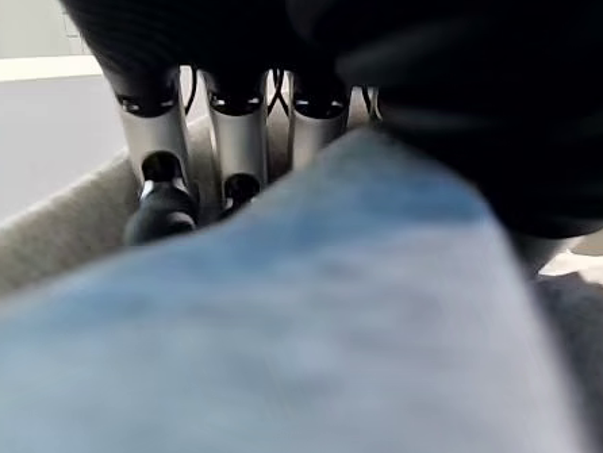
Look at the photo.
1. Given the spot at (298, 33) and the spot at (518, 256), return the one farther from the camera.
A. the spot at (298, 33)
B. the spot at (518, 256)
B.
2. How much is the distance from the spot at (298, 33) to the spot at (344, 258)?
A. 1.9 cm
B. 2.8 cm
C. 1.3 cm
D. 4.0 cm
D.
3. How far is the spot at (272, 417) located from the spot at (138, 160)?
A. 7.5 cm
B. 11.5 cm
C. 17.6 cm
A.
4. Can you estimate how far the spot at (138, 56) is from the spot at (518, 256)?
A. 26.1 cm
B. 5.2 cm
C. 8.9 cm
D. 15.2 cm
C.
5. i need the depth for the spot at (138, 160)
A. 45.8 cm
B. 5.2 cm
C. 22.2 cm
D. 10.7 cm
D.
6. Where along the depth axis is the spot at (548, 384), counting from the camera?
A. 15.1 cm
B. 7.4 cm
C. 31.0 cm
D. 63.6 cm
B.
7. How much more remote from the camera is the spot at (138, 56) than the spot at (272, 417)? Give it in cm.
2.1 cm
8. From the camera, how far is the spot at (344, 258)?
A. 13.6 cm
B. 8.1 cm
B.
